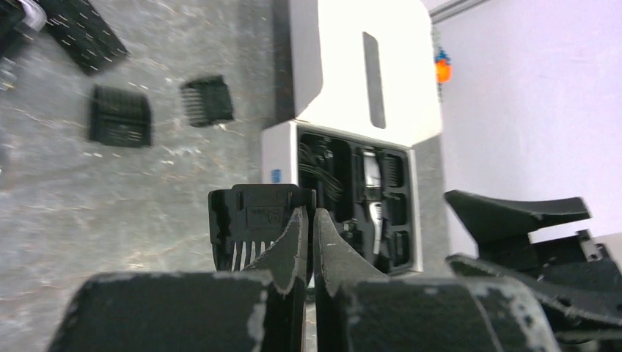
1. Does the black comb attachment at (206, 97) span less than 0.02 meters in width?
Nope.
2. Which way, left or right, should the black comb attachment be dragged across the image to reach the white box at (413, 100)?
Right.
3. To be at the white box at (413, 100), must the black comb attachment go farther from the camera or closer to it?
Farther.
